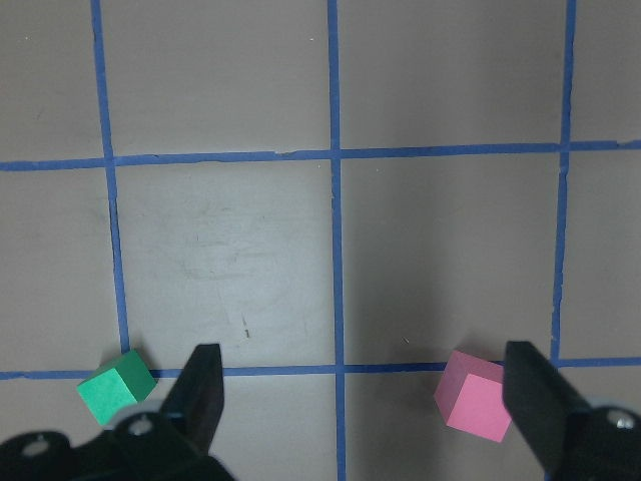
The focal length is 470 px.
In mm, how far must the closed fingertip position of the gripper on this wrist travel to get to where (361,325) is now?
364

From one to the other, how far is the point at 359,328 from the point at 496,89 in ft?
0.949

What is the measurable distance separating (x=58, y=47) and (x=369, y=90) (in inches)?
12.56

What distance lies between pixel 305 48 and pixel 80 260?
0.329m

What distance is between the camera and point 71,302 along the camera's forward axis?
516 millimetres

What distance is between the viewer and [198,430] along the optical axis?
119 millimetres

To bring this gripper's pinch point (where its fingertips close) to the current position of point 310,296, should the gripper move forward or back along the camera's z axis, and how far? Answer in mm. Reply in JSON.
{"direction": "forward", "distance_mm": 354}

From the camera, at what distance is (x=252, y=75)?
47.8cm

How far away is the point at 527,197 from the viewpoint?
1.626 ft

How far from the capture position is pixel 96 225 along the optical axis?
0.502 m

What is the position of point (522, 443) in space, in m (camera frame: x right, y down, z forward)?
(0.223, 0.236, 0.539)

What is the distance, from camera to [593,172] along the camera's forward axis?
491 millimetres

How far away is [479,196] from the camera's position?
1.626 ft

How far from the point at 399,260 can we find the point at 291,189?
13.7 cm

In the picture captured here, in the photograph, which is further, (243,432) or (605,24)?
(243,432)

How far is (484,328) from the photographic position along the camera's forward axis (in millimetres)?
518

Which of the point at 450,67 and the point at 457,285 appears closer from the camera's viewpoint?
the point at 450,67

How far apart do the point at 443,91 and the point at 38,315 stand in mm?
500

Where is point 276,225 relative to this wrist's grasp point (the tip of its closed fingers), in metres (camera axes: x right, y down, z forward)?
(-0.067, -0.052, 0.342)

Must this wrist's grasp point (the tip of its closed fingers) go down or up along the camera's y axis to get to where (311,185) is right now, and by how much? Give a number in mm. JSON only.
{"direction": "up", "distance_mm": 94}

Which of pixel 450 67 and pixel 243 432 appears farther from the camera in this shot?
pixel 243 432

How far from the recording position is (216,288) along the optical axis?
0.512m

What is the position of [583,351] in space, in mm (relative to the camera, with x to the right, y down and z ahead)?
(284, 126, 522)

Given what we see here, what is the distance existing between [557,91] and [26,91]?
0.546 metres

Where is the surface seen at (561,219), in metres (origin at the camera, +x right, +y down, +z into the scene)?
(0.248, -0.020, 0.499)
